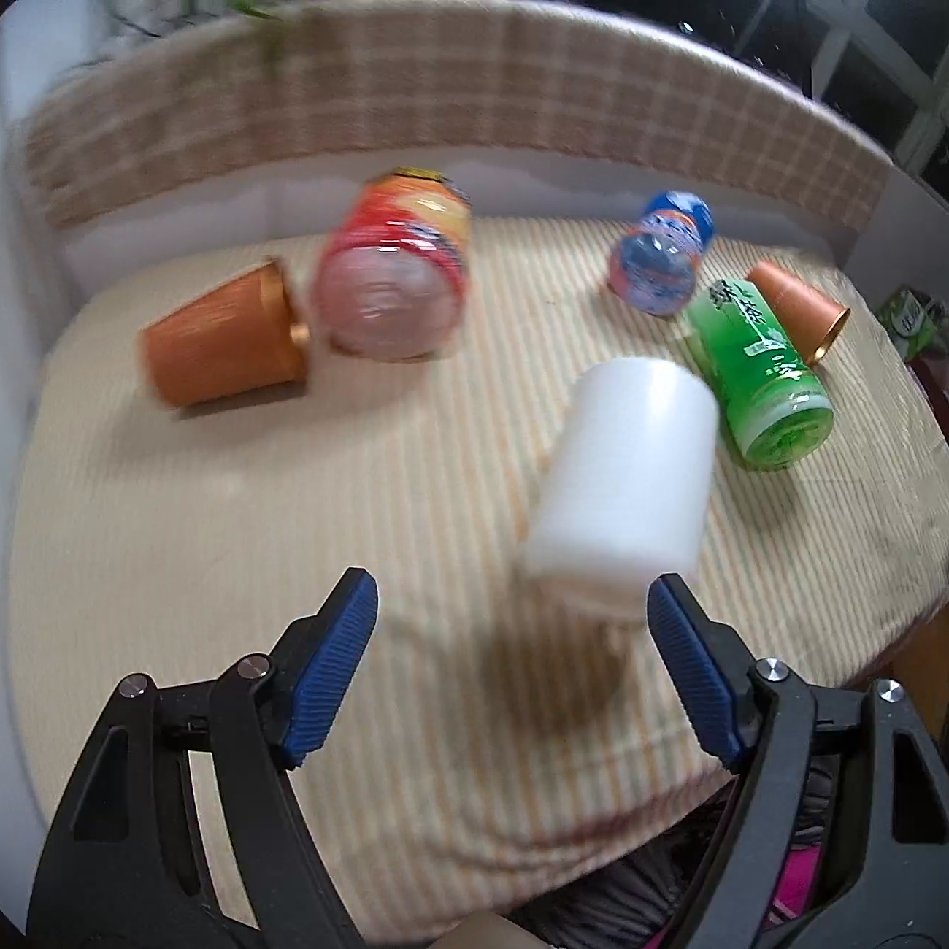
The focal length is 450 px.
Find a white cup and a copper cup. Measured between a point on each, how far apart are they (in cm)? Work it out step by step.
White cup: pixel (616, 518), depth ≈ 14.8 cm
Copper cup: pixel (239, 337), depth ≈ 18.1 cm
Difference in the image plane ≈ 18.2 cm
Depth difference = 18.1 - 14.8 = 3.3 cm
Distance = √(difference in the image plane² + depth difference²) = √(18.2² + 3.3²) = 18.5 cm
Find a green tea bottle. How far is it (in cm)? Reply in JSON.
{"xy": [779, 413], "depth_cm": 21.1}
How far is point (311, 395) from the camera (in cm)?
23.2
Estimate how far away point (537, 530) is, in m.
0.163
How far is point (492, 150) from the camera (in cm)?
30.5
